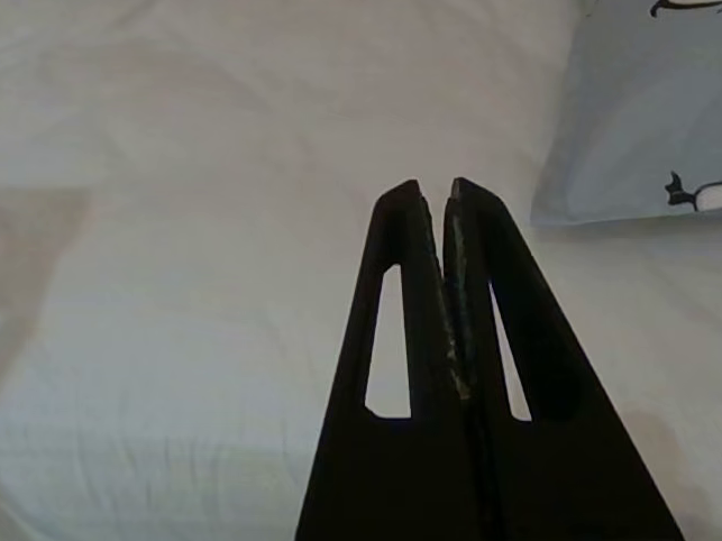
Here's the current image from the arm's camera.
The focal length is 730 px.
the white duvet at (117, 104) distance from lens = 51.7 cm
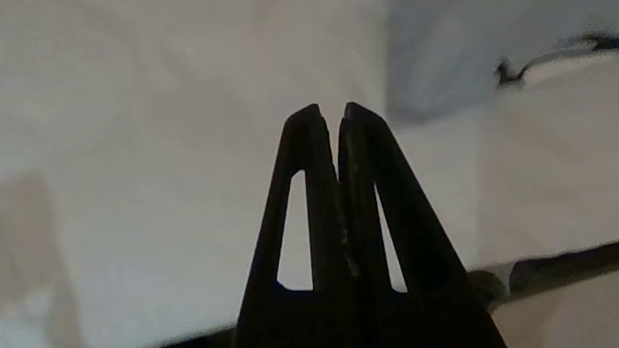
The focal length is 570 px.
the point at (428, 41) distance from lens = 34.8 cm
